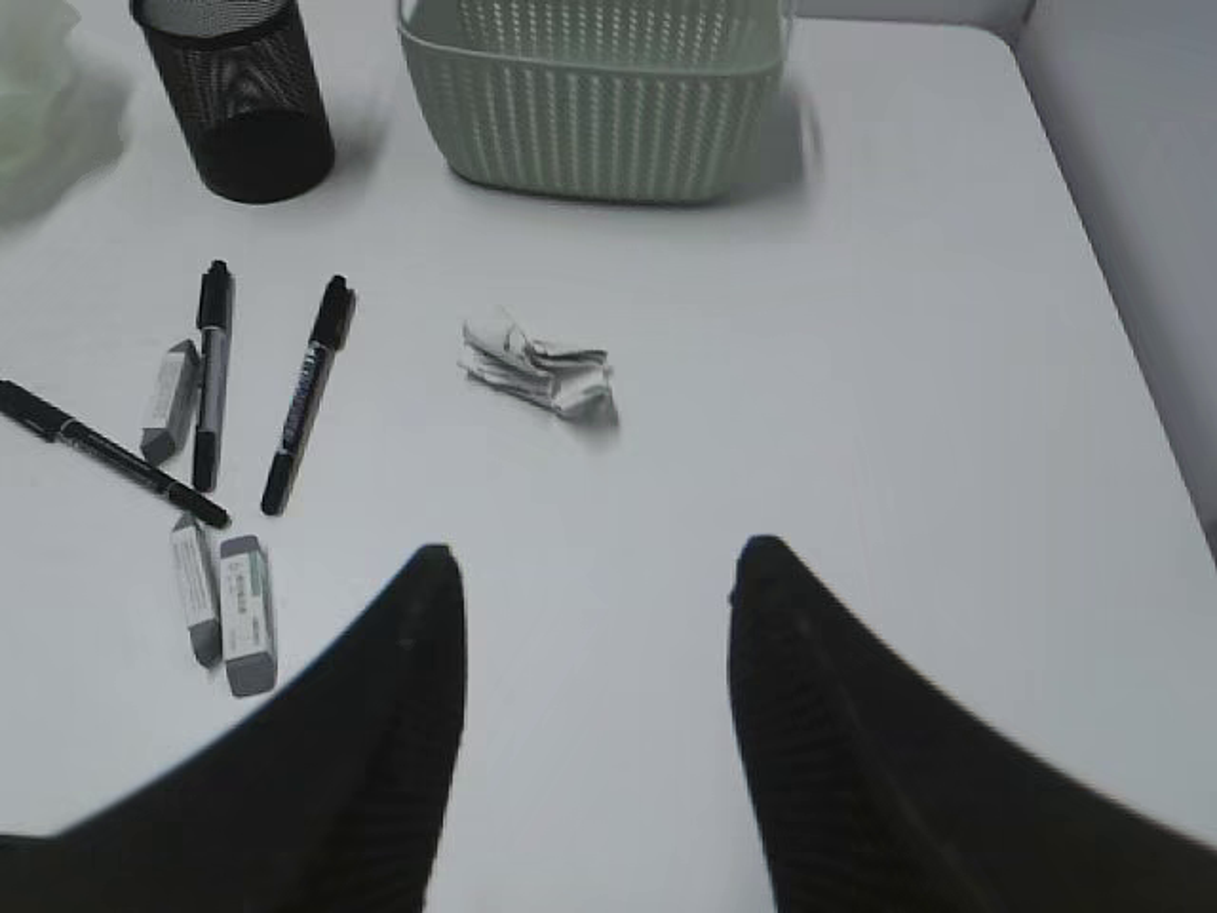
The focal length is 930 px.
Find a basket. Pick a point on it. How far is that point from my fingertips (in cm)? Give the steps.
Where the fingertips would meet: at (603, 617), depth ≈ 12.1 cm
Basket: at (598, 99), depth ≈ 44.9 cm
Ahead = object depth − fingertip depth = 44.9 − 12.1 = 32.8 cm
Right of the fingertips ≈ -0.6 cm
Down from the fingertips ≈ -18.0 cm
Straight-line distance = √(ahead² + right² + down²) = √(32.8² + (-0.6)² + (-18.0)²) = 37.4 cm
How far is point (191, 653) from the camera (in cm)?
34.7
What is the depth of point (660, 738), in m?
0.334
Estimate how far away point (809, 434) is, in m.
0.416
